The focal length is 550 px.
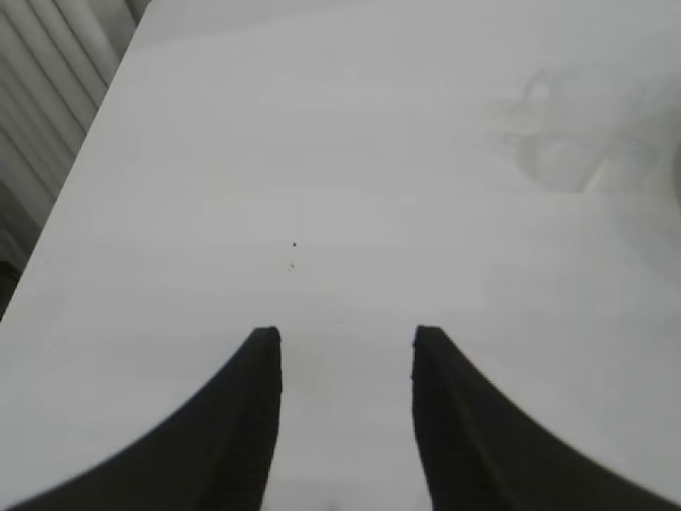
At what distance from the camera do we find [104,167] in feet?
1.637

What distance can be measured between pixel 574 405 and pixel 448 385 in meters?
0.309

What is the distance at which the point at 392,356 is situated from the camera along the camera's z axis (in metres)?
0.386

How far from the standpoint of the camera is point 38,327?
41.1 centimetres

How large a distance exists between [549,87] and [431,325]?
0.279m

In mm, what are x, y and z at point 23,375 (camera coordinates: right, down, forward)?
(-227, 94, 389)

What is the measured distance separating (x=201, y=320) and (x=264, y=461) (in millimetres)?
317

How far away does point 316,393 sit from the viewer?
1.225 feet

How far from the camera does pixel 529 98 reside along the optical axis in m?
0.522

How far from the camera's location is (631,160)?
472 millimetres

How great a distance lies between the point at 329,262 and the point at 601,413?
21.5 centimetres

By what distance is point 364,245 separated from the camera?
17.29 inches

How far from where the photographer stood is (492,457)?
0.074 meters

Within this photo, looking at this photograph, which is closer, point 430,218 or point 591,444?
point 591,444

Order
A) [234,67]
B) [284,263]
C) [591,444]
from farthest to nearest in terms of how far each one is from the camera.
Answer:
[234,67]
[284,263]
[591,444]

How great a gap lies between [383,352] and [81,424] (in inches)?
8.18

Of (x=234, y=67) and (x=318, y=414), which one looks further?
(x=234, y=67)

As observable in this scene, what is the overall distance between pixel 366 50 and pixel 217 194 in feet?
0.748

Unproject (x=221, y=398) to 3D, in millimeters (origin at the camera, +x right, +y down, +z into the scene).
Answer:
(-20, 25, 89)

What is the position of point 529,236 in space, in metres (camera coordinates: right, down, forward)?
(0.144, -0.004, 0.436)

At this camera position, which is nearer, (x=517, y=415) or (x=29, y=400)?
(x=517, y=415)

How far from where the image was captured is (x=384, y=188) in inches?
18.54

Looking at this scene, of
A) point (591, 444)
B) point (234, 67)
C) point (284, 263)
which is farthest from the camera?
point (234, 67)
